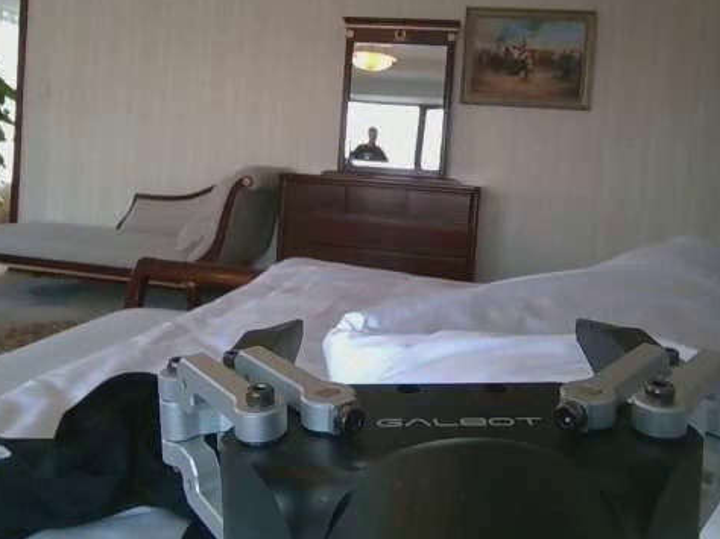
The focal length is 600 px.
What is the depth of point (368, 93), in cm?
379.7
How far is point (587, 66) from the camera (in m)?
3.635
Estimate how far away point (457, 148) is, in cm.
376.4
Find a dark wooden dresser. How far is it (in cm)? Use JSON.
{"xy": [410, 225], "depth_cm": 335.2}
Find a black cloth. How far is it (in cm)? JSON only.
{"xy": [99, 468], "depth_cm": 50.3}
